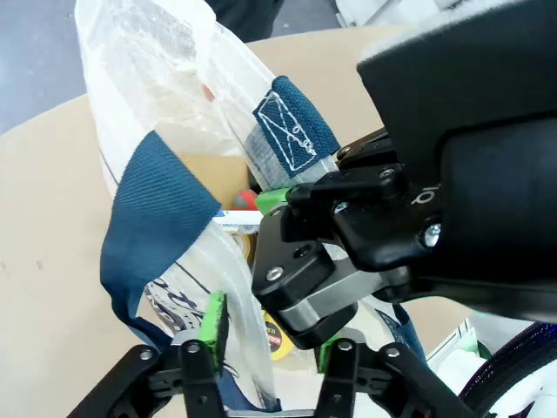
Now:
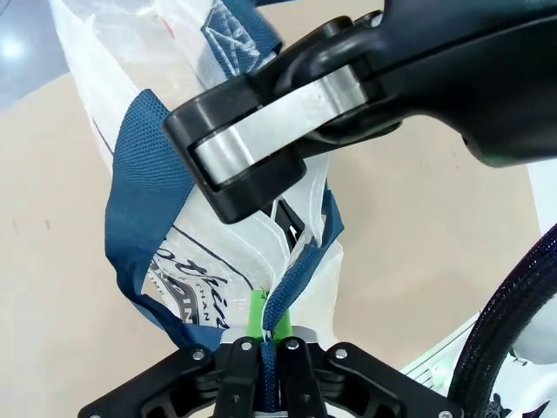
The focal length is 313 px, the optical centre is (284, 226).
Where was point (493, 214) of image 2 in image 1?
hidden
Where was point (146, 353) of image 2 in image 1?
hidden
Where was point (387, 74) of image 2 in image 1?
on the gripper
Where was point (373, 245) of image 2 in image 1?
hidden
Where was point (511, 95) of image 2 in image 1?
on the gripper
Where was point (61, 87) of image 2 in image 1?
[46, 123]
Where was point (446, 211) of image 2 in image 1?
hidden
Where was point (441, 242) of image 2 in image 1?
hidden
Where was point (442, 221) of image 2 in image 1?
hidden
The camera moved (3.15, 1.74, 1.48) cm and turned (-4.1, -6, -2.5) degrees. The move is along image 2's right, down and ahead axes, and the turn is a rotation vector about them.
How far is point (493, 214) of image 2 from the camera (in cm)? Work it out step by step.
Match in image 1: hidden, so can't triangulate
Depth ≈ 50.3 cm
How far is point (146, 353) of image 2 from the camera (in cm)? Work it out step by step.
Match in image 1: hidden, so can't triangulate
Depth ≈ 36.9 cm
